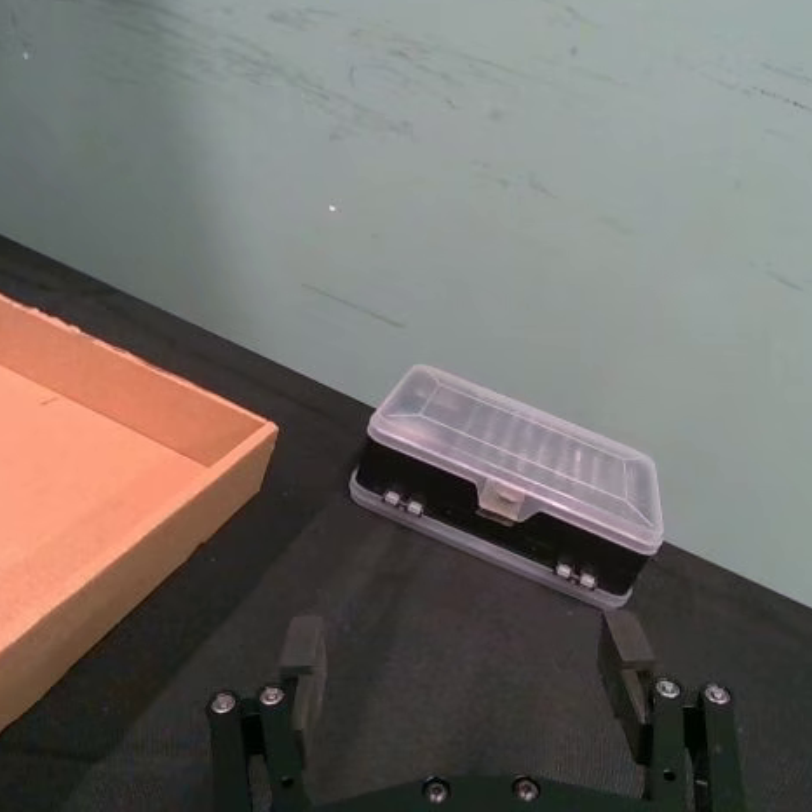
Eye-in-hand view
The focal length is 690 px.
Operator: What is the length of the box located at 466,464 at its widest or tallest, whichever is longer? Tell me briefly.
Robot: Maybe 15.1 centimetres.
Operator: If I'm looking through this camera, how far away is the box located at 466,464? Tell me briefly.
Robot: Roughly 33.4 centimetres.
